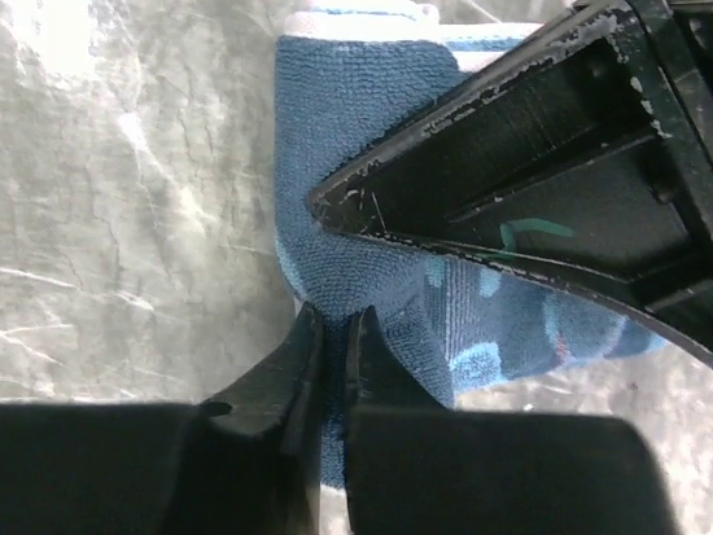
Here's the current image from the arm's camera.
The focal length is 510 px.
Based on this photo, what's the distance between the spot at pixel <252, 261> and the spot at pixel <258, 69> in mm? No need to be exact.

Roughly 59 millimetres

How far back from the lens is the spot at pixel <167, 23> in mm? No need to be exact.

Roughly 140 millimetres

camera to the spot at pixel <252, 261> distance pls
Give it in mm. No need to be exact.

Roughly 166 millimetres

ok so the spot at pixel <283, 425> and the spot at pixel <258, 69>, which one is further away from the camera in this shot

The spot at pixel <258, 69>

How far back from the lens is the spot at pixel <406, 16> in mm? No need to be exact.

Roughly 129 millimetres

